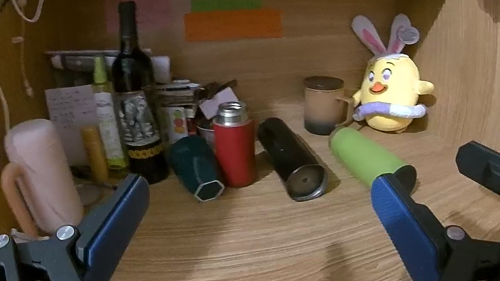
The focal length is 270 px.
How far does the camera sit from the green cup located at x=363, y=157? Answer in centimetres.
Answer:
37.5 centimetres
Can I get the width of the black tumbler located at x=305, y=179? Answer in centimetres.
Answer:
5.8 centimetres
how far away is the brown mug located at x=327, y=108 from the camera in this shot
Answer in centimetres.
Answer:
54.7 centimetres
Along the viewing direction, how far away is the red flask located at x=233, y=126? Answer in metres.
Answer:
0.371 metres
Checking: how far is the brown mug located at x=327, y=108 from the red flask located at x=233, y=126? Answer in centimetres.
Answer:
25.0 centimetres
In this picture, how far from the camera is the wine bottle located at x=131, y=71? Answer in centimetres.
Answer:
35.9 centimetres
